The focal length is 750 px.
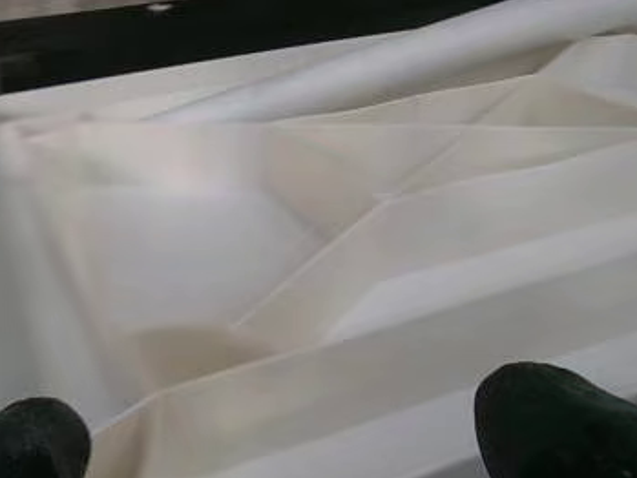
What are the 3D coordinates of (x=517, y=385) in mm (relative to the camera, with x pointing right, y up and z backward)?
(25, -19, -96)

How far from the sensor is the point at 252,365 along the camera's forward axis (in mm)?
174

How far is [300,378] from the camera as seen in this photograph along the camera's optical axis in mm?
178

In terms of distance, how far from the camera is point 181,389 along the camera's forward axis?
17.1 cm

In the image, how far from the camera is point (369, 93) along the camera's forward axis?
39.6cm

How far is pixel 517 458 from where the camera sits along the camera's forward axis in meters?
0.09

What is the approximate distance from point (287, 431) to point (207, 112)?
0.23m

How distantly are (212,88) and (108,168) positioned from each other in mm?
110

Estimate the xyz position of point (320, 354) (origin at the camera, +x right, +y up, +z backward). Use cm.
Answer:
(0.0, -2.9, -17.9)

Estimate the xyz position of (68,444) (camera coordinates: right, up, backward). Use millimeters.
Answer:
(-32, -26, -89)

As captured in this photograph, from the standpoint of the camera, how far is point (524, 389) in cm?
9.5

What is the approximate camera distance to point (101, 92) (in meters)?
0.41

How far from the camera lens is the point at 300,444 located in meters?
0.18

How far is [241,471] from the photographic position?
17.2 cm
